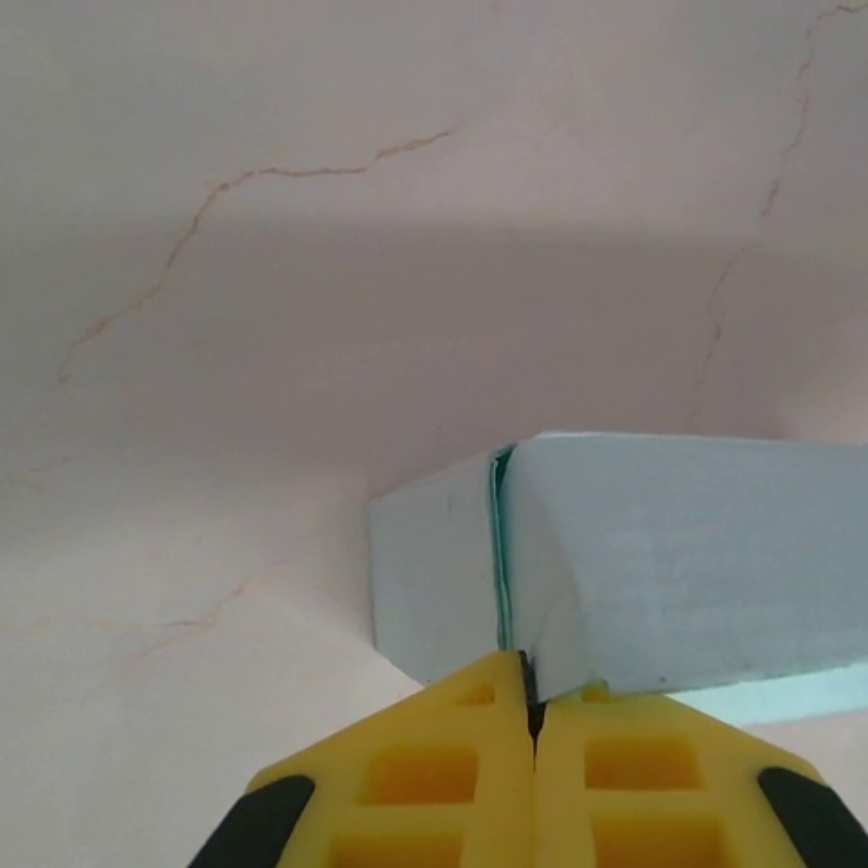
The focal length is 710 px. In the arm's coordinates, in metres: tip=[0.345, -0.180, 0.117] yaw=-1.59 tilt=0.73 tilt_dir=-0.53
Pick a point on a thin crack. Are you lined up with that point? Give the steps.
Thin crack: at (409, 145)
Spot straight below the gripper: (437, 654)
Gap right in the image ≈ 0.004 m
Gap up in the image ≈ 0.137 m
Image right, in the arm's axes = (cos(yaw), sin(yaw)) = (cos(-1.59), sin(-1.59)) = (-0.019, -1.000)
Image up, in the arm's axes = (-sin(yaw), cos(yaw)) = (1.000, -0.019)
Move = gap right · image right + gap up · image up = 0.004 · (-0.019, -1.000) + 0.137 · (1.000, -0.019) = (0.137, -0.007) m
Goal = tip + move = (0.345, -0.180) + (0.137, -0.007) = (0.482, -0.187) m
Distance to move = √(0.137² + (-0.007)²) = 0.137 m
Lined up (within 0.02 m)? 0.137 ≥ 0.02, so no
